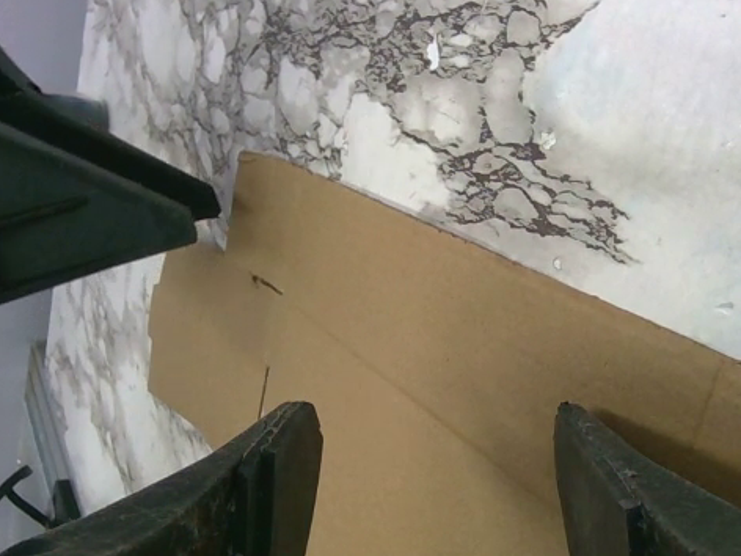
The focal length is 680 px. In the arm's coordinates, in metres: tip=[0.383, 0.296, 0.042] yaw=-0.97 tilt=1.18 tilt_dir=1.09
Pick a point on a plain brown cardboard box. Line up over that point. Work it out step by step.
Plain brown cardboard box: pixel (355, 314)
Where the gripper would land: (518, 413)
Gap right in the picture ≈ -0.071 m
Gap up in the picture ≈ 0.031 m
Picture right, in the arm's axes = (cos(yaw), sin(yaw)) = (cos(-0.97), sin(-0.97)) = (0.565, -0.825)
Picture up, in the arm's axes = (-sin(yaw), cos(yaw)) = (0.825, 0.565)
Move = gap right * picture right + gap up * picture up = -0.071 * (0.565, -0.825) + 0.031 * (0.825, 0.565) = (-0.015, 0.076) m
Goal = tip + move = (0.383, 0.296) + (-0.015, 0.076) = (0.368, 0.372) m
Distance to move = sqrt((-0.015)^2 + 0.076^2) = 0.077 m
Lined up to begin with (within 0.02 m)? 0.077 >= 0.02, so no
